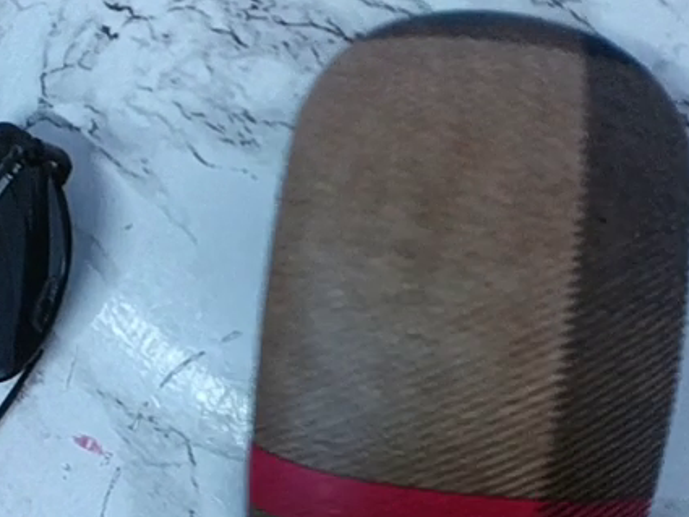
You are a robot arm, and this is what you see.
how far is the spot at pixel (673, 86) from the brown case at pixel (472, 326) in real life
Answer in metres. Digits only.
0.069
Depth estimate for the brown case at pixel (472, 326), please. Answer in metres. Digits only.
0.065
For this image, determine the depth of the spot at pixel (26, 268). Answer in metres. Digits only.
0.110
Does the spot at pixel (243, 258) or the spot at pixel (522, 222) sit farther from the camera?
spot at pixel (243, 258)
